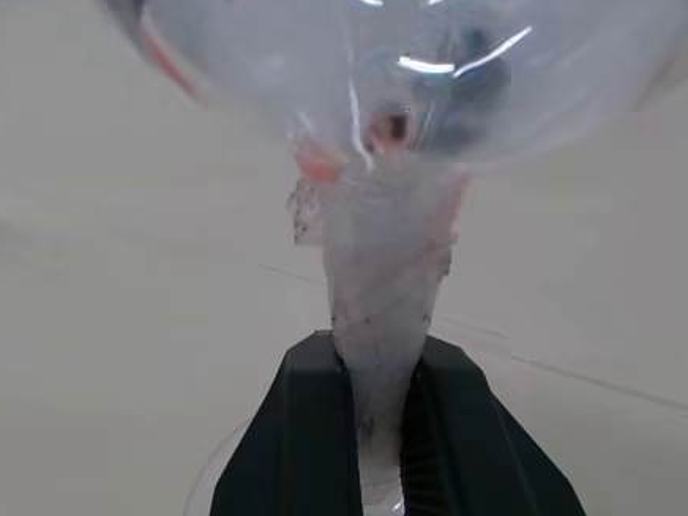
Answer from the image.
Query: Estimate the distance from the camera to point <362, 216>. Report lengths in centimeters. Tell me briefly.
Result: Looks like 6.5 cm.
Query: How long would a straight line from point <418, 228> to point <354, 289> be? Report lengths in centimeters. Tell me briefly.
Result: 0.9 cm
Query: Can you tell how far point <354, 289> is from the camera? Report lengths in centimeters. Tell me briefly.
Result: Looks like 6.6 cm.
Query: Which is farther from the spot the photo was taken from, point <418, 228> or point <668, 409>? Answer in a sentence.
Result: Point <668, 409> lies farther out.
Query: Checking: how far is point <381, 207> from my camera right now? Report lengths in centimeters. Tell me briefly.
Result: 6.5 cm or so.
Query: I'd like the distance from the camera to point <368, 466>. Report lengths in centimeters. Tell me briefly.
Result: Estimated at 8.4 cm.
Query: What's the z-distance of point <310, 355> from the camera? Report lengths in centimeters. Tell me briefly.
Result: Looks like 8.0 cm.
